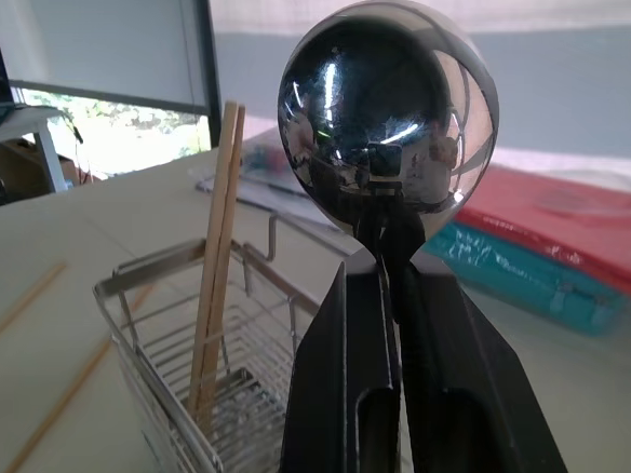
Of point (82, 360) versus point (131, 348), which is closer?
point (131, 348)

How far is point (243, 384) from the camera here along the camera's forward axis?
1.049ft

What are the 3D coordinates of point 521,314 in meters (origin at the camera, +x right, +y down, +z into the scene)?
(0.197, 0.075, 0.404)

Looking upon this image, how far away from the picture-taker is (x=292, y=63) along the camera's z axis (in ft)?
0.319

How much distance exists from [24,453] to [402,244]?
33.0cm

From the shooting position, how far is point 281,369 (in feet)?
1.094

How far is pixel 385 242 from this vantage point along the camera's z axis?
8.8 cm

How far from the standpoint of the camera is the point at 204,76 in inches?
43.56

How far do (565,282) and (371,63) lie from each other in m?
0.388

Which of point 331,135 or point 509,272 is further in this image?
point 509,272

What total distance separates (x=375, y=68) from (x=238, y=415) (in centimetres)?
27.2

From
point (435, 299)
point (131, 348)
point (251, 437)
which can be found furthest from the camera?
point (251, 437)

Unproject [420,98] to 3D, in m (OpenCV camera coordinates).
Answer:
(0.021, -0.027, 0.082)

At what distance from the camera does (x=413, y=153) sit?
84 millimetres

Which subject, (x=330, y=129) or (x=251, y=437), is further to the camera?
(x=251, y=437)

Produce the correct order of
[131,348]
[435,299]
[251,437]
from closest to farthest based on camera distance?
[435,299] → [131,348] → [251,437]

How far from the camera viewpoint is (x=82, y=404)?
0.323 m

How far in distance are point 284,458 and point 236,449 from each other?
24.6 centimetres

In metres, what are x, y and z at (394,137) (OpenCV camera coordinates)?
(0.016, -0.020, 0.084)

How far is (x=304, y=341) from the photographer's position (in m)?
0.072

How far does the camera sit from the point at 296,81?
3.72 inches

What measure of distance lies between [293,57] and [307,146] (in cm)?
2.3

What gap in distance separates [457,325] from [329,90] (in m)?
0.053
